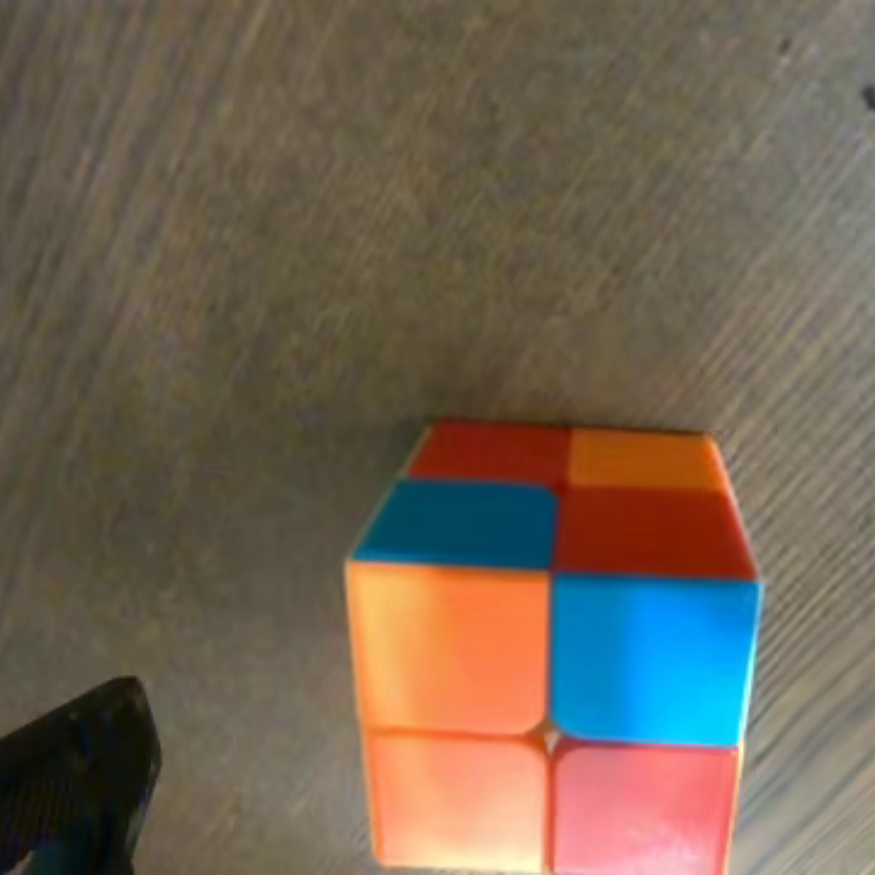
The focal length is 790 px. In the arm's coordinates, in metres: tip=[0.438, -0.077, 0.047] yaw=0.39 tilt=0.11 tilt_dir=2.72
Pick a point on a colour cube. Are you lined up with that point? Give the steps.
Colour cube: at (552, 582)
Spot straight below the gripper: (538, 700)
Error right in the picture ≈ 0.002 m
Error up in the picture ≈ 0.018 m
Picture right, in the arm's axes = (cos(yaw), sin(yaw)) = (cos(0.39), sin(0.39)) = (0.925, 0.380)
Picture up, in the arm's axes = (-sin(yaw), cos(yaw)) = (-0.380, 0.925)
Move = error right × picture right + error up × picture up = 0.002 × (0.925, 0.380) + 0.018 × (-0.380, 0.925) = (-0.005, 0.017) m
New position = tip + move = (0.438, -0.077) + (-0.005, 0.017) = (0.433, -0.060) m
Distance to move = √((-0.005)² + 0.017²) = 0.018 m
Lined up (within 0.02 m)? 0.018 < 0.02, so yes
